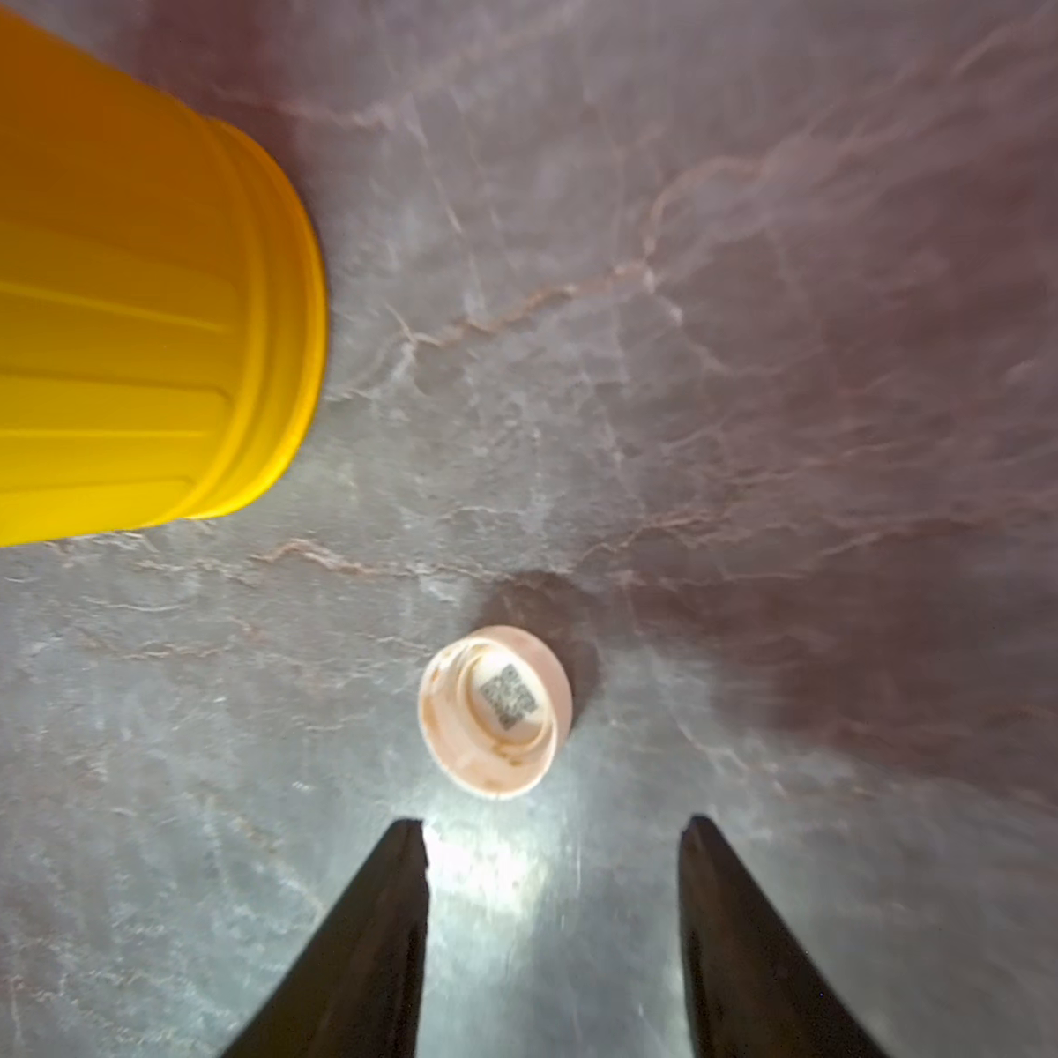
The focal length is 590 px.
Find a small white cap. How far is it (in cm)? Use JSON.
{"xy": [493, 685], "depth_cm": 13.6}
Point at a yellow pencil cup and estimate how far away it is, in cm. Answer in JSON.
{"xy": [17, 280], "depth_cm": 8.7}
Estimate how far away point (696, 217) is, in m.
0.111
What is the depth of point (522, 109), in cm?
12.2
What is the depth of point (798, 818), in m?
0.114
